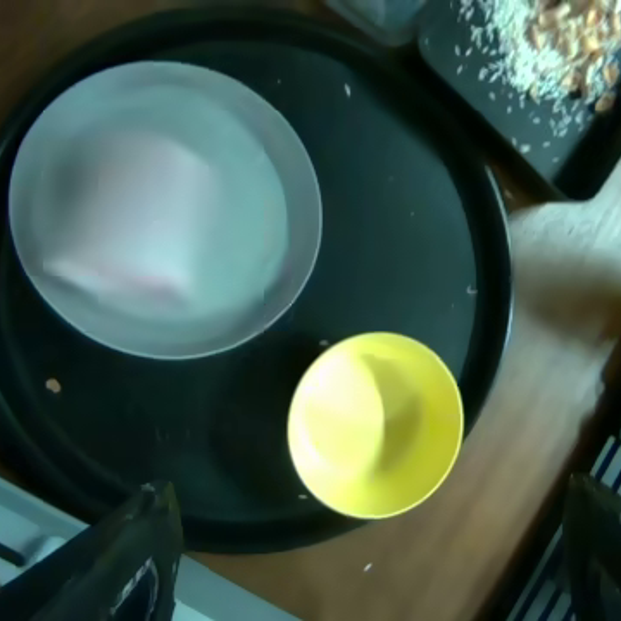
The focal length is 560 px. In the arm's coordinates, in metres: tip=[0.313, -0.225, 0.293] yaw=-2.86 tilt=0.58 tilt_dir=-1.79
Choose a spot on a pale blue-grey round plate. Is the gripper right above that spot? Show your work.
Pale blue-grey round plate: at (282, 173)
Where the gripper would land: (241, 377)
Offset right in the picture ≈ 0.024 m
Offset up in the picture ≈ 0.141 m
Picture right, in the arm's axes = (cos(yaw), sin(yaw)) = (cos(-2.86), sin(-2.86)) = (-0.961, -0.278)
Picture up, in the arm's axes = (-sin(yaw), cos(yaw)) = (0.278, -0.961)
Move = offset right × picture right + offset up × picture up = 0.024 × (-0.961, -0.278) + 0.141 × (0.278, -0.961) = (0.016, -0.142) m
Goal = tip + move = (0.313, -0.225) + (0.016, -0.142) = (0.329, -0.367) m
Length of the move = √(0.016² + (-0.142)²) = 0.143 m
Lined up (within 0.02 m)? 0.143 ≥ 0.02, so no
